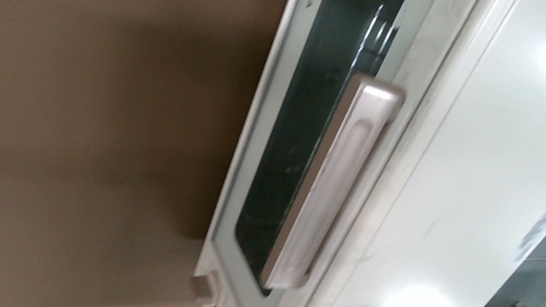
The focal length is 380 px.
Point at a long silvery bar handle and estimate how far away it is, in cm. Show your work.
Pixel: (333, 183)
Edge pixels: (277, 288), (380, 82)
Size in pixels = sqrt((380 - 277)^2 + (288 - 82)^2) = 230 px
Real size: about 13.2 cm
Distance = focal length * real size / size in pixels = 380 * 13.2 / 230 = 21.8 cm
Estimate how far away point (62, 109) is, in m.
0.297
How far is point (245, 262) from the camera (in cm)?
32.0
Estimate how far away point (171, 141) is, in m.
0.351
